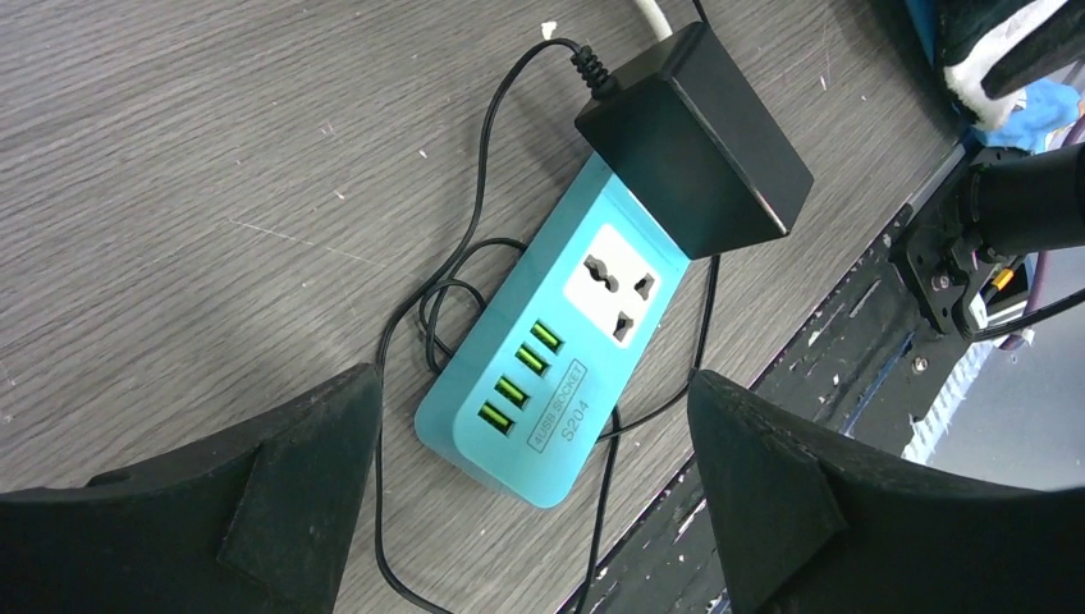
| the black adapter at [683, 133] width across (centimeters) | 5 |
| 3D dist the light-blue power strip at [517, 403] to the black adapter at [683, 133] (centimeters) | 10 |
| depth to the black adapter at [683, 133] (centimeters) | 17 |
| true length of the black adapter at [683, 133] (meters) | 0.07 |
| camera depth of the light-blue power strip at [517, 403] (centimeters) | 17 |
